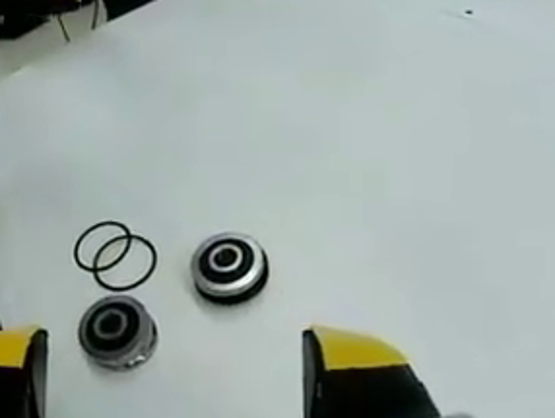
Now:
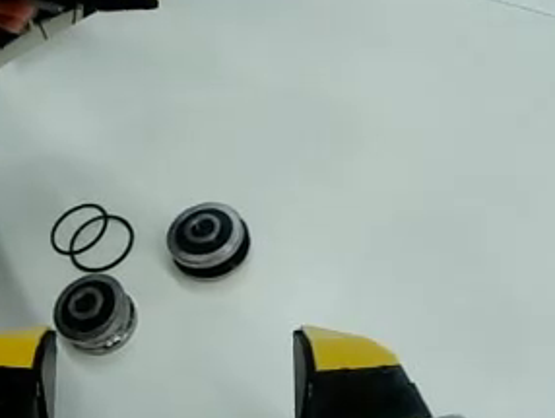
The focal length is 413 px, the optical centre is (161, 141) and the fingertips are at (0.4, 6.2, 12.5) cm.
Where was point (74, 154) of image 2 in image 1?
[94, 165]
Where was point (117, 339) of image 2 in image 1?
[139, 358]
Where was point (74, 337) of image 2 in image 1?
[97, 355]
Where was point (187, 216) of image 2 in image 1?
[210, 245]
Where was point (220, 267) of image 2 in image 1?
[240, 296]
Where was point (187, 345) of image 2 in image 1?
[206, 367]
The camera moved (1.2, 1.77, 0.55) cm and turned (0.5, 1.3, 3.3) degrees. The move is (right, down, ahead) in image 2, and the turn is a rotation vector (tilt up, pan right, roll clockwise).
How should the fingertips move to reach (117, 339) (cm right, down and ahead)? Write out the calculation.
In image 1: (139, 358)
Lens distortion: too large to triangulate
Depth by eye ≈ 18.7 cm
Right of the camera ≈ -2.2 cm
Down from the camera ≈ 9.8 cm
Offset = (right, down, depth) - fingertips = (-2.2, 9.8, 18.7) - (0.4, 6.2, 12.5) = (-2.6, 3.6, 6.2) cm
Between the fingers? no
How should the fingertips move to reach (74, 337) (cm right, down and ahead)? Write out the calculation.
In image 1: (97, 355)
Lens distortion: too large to triangulate
Depth by eye ≈ 18.3 cm
Right of the camera ≈ -4.2 cm
Down from the camera ≈ 9.6 cm
Offset = (right, down, depth) - fingertips = (-4.2, 9.6, 18.3) - (0.4, 6.2, 12.5) = (-4.6, 3.4, 5.8) cm
Between the fingers? no
